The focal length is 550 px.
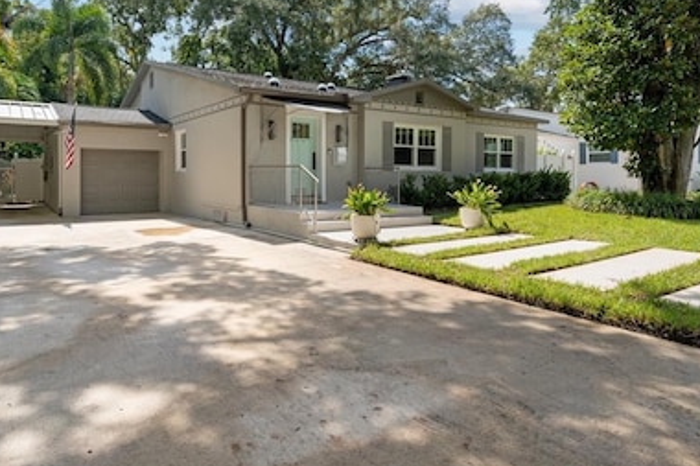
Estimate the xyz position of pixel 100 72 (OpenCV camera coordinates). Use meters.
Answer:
(-11.40, -7.31, 23.90)

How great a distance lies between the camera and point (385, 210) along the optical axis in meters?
11.2

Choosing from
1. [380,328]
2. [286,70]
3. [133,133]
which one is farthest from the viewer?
[286,70]

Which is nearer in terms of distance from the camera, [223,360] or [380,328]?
[223,360]

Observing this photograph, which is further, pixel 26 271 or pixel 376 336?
pixel 26 271

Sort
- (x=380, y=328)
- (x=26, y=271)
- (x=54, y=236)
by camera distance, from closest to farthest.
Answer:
(x=380, y=328)
(x=26, y=271)
(x=54, y=236)

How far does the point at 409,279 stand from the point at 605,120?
325 inches

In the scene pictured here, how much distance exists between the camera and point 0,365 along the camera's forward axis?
3.93m

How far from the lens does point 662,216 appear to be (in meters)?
12.5

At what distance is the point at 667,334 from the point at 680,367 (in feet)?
2.67

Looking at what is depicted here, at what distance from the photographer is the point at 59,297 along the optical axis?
600 centimetres

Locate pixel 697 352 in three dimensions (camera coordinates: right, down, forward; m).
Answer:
(2.72, 0.92, 4.64)

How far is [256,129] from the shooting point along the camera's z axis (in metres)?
12.5

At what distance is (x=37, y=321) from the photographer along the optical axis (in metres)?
5.07

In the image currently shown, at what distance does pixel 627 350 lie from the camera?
4.63 metres

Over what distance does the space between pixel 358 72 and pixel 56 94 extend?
16083 millimetres

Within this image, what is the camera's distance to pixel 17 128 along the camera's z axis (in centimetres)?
1704

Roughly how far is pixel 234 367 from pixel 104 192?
13.7 m

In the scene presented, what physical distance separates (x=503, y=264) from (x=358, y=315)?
10.3 feet

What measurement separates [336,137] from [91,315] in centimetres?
925

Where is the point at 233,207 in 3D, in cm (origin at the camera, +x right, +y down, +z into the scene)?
(-278, -63, 1285)

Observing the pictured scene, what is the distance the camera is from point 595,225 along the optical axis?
38.1 ft

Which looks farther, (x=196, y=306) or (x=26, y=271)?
(x=26, y=271)
